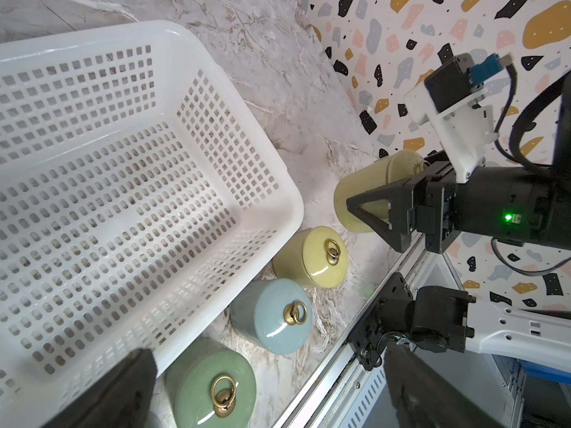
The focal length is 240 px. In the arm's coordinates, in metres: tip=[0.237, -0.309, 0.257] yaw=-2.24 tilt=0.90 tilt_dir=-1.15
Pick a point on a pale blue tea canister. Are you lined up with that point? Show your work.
Pale blue tea canister: at (272, 314)
Going straight down, the gripper lands at: (190, 326)
Offset right in the image ≈ 0.090 m
Offset up in the image ≈ 0.007 m
Image right, in the arm's axes = (cos(yaw), sin(yaw)) = (cos(-2.24), sin(-2.24)) = (-0.620, -0.784)
Image up, in the arm's axes = (-sin(yaw), cos(yaw)) = (0.784, -0.620)
Move = offset right · image right + offset up · image up = 0.090 · (-0.620, -0.784) + 0.007 · (0.784, -0.620) = (-0.050, -0.075) m
Target = tip + move = (0.237, -0.309) + (-0.050, -0.075) = (0.187, -0.384) m
Distance to move = √((-0.050)² + (-0.075)²) = 0.090 m
Lined up (within 0.02 m)? 0.090 ≥ 0.02, so no
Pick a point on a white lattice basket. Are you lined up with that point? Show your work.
White lattice basket: at (115, 197)
Going straight down, the gripper lands at: (190, 326)
Offset right in the image ≈ -0.081 m
Offset up in the image ≈ 0.133 m
Image right, in the arm's axes = (cos(yaw), sin(yaw)) = (cos(-2.24), sin(-2.24)) = (-0.620, -0.784)
Image up, in the arm's axes = (-sin(yaw), cos(yaw)) = (0.784, -0.620)
Move = offset right · image right + offset up · image up = -0.081 · (-0.620, -0.784) + 0.133 · (0.784, -0.620) = (0.154, -0.019) m
Target = tip + move = (0.237, -0.309) + (0.154, -0.019) = (0.391, -0.328) m
Distance to move = √(0.154² + (-0.019)²) = 0.155 m
Lined up (within 0.02 m)? 0.155 ≥ 0.02, so no
